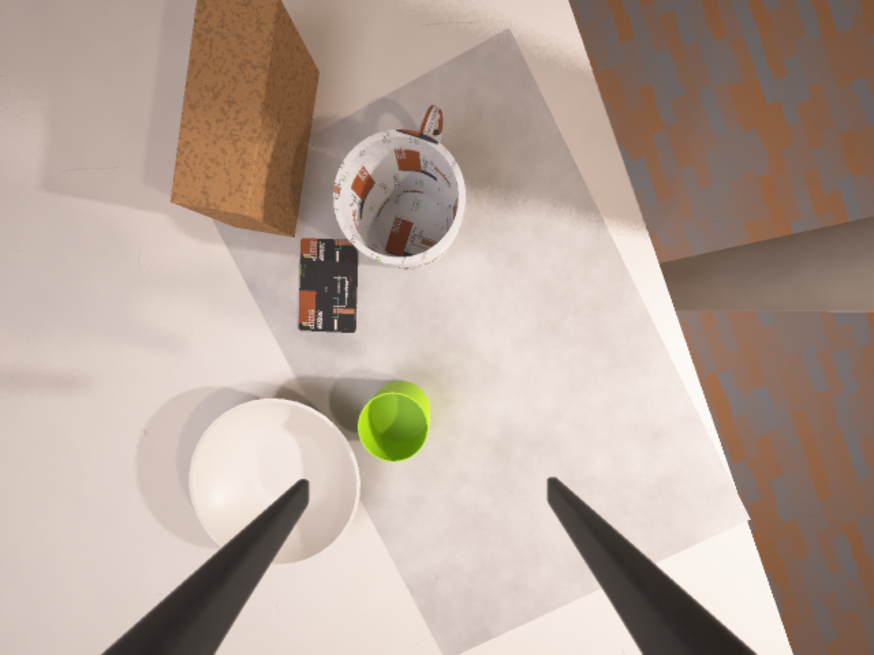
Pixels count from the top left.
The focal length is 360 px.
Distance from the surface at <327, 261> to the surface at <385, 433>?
168mm.
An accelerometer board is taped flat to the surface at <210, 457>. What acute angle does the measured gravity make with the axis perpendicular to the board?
55°.
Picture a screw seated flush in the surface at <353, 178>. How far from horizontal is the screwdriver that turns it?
2°.
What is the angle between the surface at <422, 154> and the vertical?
2°.
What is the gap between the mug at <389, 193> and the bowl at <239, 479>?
135mm.
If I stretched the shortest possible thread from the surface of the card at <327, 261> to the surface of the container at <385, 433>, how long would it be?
57mm.
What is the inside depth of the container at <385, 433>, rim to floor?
42mm.
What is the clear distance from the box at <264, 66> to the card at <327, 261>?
6mm.
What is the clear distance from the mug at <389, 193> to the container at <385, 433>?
98mm.
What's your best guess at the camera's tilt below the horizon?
87°.
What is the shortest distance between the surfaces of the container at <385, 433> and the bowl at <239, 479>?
15mm.
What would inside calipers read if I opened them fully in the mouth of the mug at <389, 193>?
79mm.
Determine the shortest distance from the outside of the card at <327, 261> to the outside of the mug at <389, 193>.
14mm.
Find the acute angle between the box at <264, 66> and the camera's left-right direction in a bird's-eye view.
80°.
